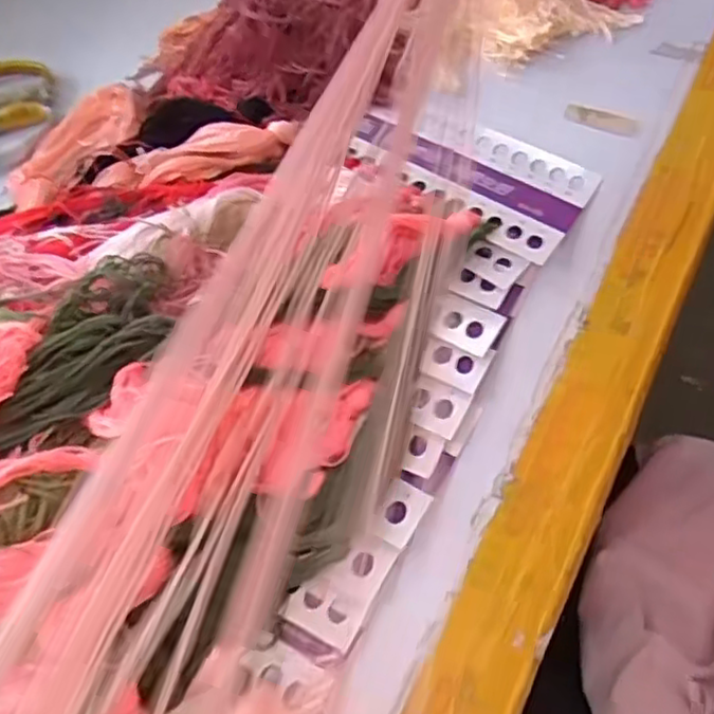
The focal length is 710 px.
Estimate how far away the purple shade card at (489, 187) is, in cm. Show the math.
Endpoints: (366, 114), (574, 226)
Physical span ≈ 15.1 cm
Apparent span = √((574 - 366)² + (226 - 114)²) = 236 px
Depth = focal length × physical span / apparent span = 710 × 15.1 / 236 = 45.4 cm
